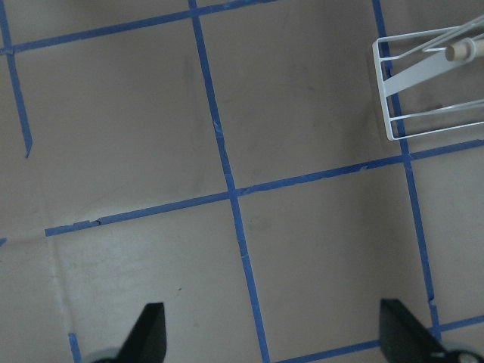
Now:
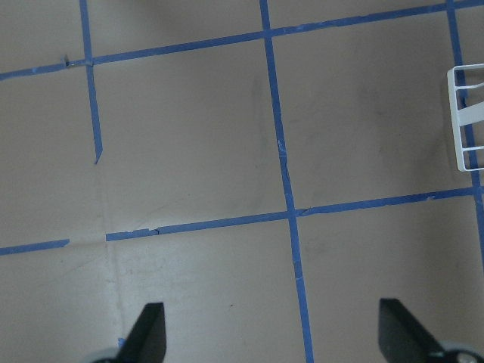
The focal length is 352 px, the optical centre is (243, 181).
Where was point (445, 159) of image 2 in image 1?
[375, 129]
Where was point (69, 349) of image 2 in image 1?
[18, 348]
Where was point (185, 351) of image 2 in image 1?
hidden
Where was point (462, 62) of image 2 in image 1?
[385, 33]
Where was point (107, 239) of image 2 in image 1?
[47, 234]
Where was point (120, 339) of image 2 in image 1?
[71, 335]
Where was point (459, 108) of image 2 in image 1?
[384, 79]
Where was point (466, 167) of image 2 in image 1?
[395, 136]
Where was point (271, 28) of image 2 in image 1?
[198, 7]
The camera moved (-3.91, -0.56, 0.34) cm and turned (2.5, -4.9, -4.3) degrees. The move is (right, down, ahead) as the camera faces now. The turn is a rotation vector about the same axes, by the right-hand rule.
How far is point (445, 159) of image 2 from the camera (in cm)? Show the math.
Same point in image 1: (375, 129)
Lens distortion: small
Corrected for the turn = (375, 129) rotated by (-2.5, 4.9, 4.3) degrees = (413, 154)
Disparity in x = 413 − 445 = -32 px
Pixels from centre = 413 − 243 = 170 px
Depth = (focal length × move right − pixels from centre × move ahead) / disparity = (352 × (-3.91) − 170 × 0.34) / (-32) = (-1376.32 − 57.8) / (-32) = -1434.12 / (-32) = 44.8 cm
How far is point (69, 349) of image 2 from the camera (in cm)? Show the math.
Same point in image 1: (18, 348)
Lens distortion: small
Corrected for the turn = (18, 348) rotated by (-2.5, 4.9, 4.3) degrees = (42, 342)
Disparity in x = 42 − 69 = -27 px
Pixels from centre = 42 − 243 = -201 px
Depth = (focal length × move right − pixels from centre × move ahead) / disparity = (352 × (-3.91) − (-201) × 0.34) / (-27) = (-1376.32 − (-68.34)) / (-27) = -1307.98 / (-27) = 48.4 cm
